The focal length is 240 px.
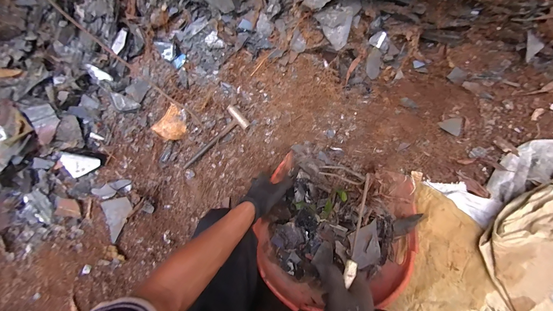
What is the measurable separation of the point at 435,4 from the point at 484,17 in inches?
5.86

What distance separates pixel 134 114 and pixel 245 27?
1.415 feet

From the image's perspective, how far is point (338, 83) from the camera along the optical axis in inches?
29.24

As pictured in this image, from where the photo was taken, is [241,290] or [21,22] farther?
[21,22]

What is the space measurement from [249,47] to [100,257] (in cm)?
74.2

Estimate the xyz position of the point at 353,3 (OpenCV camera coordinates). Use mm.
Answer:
(204, -405, 647)

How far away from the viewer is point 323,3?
60.9 centimetres

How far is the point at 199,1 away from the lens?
67.0cm

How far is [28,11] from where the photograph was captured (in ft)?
2.35

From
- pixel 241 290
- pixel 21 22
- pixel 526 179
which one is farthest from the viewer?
pixel 21 22

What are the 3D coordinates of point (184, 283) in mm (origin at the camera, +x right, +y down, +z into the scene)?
(-139, 193, 366)

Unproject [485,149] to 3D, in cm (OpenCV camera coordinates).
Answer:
(56.5, -1.7, 65.8)

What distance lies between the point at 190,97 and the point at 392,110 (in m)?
0.61

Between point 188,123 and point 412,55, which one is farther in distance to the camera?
point 412,55

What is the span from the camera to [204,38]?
70.3 cm

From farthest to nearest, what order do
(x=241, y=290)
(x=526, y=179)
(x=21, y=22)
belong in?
1. (x=21, y=22)
2. (x=526, y=179)
3. (x=241, y=290)

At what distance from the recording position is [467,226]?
0.58 metres

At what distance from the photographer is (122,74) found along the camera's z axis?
2.460 ft

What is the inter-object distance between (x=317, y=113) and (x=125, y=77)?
0.60 metres

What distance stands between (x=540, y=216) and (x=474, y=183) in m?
0.14

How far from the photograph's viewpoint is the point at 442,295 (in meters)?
0.60

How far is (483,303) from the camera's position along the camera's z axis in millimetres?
571

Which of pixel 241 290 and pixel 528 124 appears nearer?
pixel 241 290
